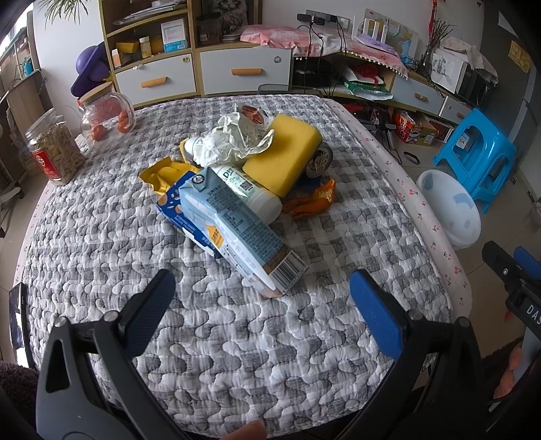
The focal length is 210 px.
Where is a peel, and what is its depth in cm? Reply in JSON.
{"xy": [314, 201], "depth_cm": 23.9}
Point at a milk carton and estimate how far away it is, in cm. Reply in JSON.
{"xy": [230, 223], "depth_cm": 15.0}
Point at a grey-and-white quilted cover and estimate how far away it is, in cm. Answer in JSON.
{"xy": [237, 338], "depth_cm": 16.0}
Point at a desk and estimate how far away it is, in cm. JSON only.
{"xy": [237, 355], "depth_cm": 15.0}
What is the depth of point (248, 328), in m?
0.167
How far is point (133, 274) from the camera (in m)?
0.188
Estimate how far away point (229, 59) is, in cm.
63.9
